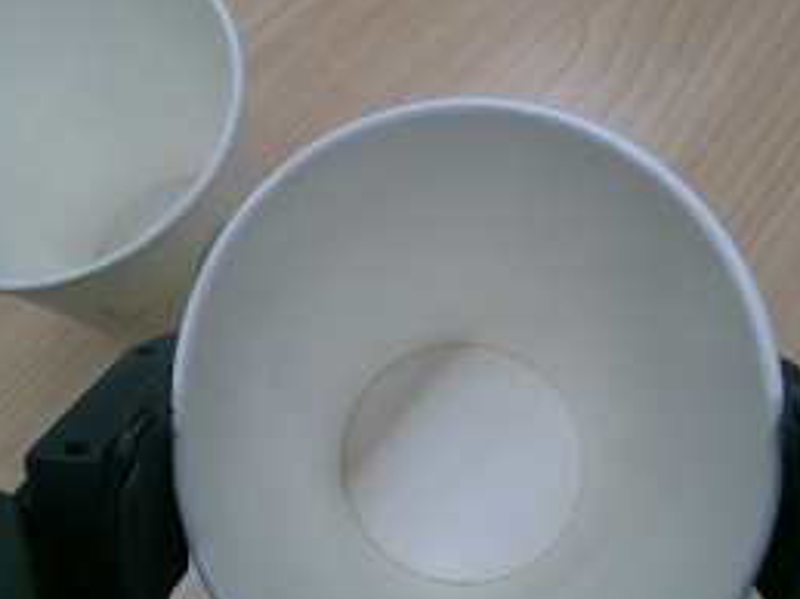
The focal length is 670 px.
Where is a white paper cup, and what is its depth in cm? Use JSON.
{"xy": [480, 387], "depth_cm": 14.2}
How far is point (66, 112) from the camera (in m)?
0.159
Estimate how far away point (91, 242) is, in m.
0.195
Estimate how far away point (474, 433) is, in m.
0.139
